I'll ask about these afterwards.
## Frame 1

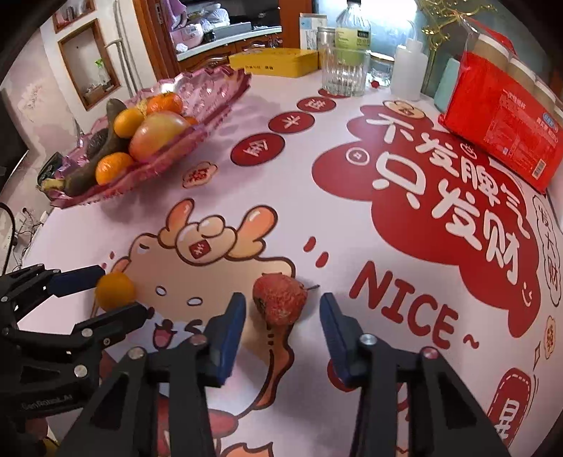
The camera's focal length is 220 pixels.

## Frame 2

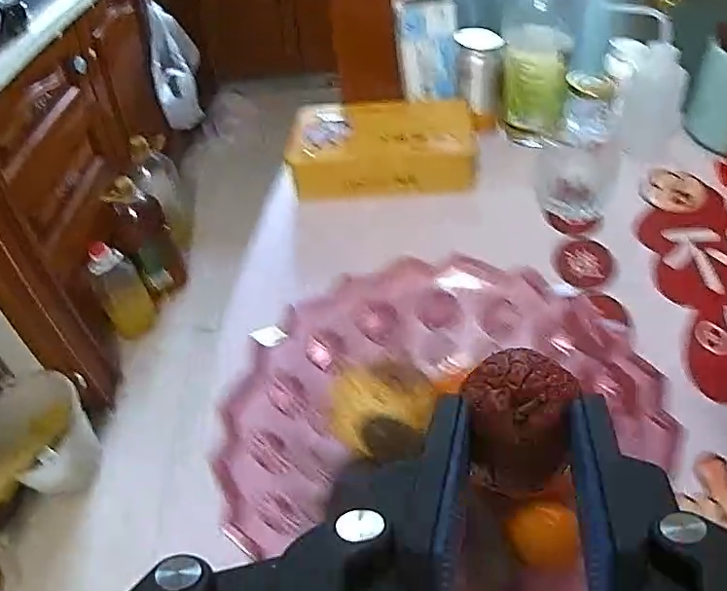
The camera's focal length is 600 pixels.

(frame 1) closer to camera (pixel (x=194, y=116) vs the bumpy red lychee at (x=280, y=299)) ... bumpy red lychee at (x=280, y=299)
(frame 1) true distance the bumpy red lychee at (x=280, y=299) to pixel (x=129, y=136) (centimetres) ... 21.4
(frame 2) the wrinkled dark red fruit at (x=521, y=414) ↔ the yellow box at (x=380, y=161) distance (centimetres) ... 47.2
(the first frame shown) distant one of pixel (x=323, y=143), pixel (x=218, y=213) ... pixel (x=323, y=143)
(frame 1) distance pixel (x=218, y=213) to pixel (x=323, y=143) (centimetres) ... 13.5
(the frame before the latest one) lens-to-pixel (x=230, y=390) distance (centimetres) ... 10.4
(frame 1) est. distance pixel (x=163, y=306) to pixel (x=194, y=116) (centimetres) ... 25.2
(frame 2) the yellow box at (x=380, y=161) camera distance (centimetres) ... 56.3
